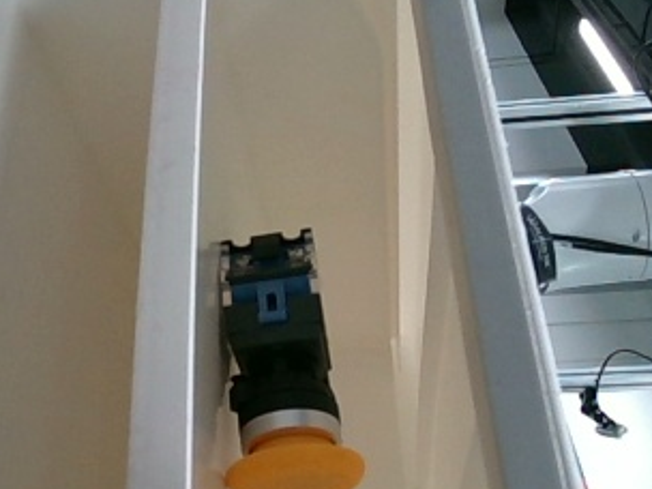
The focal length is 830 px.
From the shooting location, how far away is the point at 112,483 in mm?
259

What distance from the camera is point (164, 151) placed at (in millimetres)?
184

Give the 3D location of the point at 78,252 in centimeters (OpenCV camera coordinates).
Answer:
(-8.4, 0.3, 27.2)

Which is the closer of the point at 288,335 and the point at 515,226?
the point at 515,226

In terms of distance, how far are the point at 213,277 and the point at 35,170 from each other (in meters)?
0.09

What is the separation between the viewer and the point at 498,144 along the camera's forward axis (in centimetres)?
18.4

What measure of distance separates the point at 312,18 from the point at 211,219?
103 mm

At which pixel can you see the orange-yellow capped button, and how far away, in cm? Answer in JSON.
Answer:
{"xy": [284, 395], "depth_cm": 22.1}

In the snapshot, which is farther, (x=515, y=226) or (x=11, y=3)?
(x=11, y=3)

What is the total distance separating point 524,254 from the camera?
17.0cm

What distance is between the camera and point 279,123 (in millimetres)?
300

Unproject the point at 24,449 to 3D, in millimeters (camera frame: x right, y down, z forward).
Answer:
(-81, 55, 213)

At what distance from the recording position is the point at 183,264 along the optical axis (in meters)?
0.17

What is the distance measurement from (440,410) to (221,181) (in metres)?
0.10

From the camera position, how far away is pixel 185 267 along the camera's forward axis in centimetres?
16.8

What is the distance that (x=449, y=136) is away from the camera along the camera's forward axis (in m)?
0.19

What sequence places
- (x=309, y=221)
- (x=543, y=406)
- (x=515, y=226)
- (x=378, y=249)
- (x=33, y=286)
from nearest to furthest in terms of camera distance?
(x=543, y=406), (x=515, y=226), (x=33, y=286), (x=309, y=221), (x=378, y=249)
